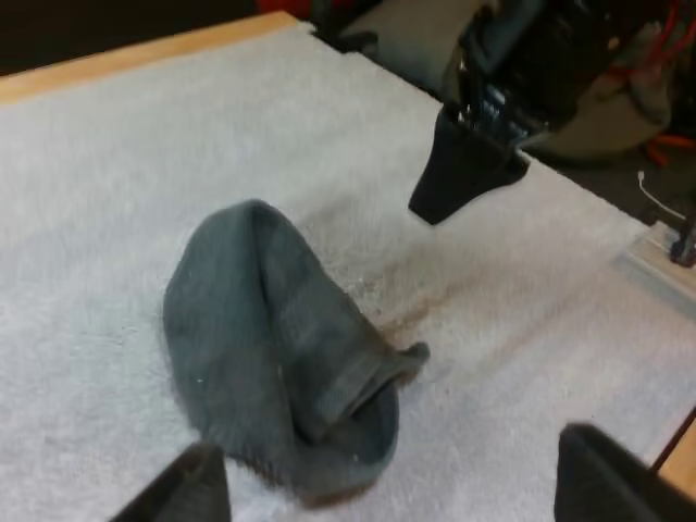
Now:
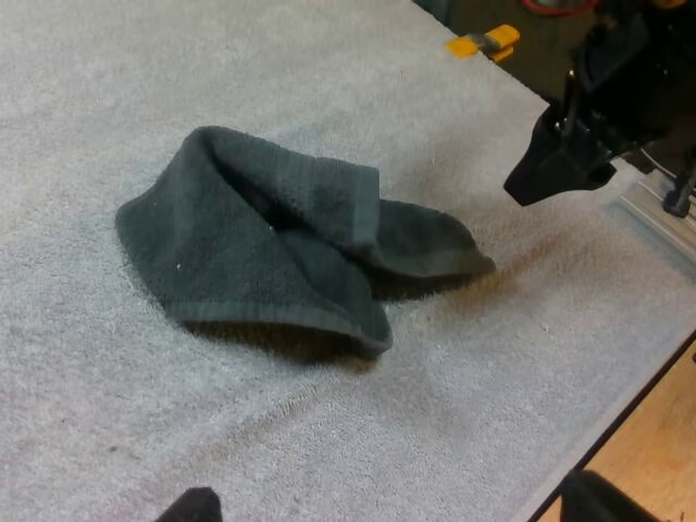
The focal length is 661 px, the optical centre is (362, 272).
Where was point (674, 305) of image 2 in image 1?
[692, 355]
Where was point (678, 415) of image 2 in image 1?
out of view
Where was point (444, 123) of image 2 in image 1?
hidden
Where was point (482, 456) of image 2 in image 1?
out of view
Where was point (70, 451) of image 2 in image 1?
out of view
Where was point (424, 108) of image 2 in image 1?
hidden
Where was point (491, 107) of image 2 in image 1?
hidden
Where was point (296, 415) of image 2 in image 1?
out of view
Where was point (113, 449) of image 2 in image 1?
out of view
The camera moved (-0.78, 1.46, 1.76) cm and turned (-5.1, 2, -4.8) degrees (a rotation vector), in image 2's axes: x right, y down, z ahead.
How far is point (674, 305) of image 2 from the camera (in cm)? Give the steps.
Same point in image 1: (692, 355)
Lens distortion: small
With the camera's turn undone = (692, 355) rotated by (5.1, -2, 4.8) degrees = (656, 321)
Disparity in x = 656 - 674 = -18 px
Pixels from centre = 656 - 362 = 294 px
Depth = (focal length * move right - pixels from centre * move ahead) / disparity = (661 * (-0.78) - 294 * 1.76) / (-18) = (-515.58 - 517.44) / (-18) = -1033.02 / (-18) = 57.4 cm
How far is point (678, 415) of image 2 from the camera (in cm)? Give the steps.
Same point in image 1: out of view, so can't triangulate
Depth ≈ 49.0 cm
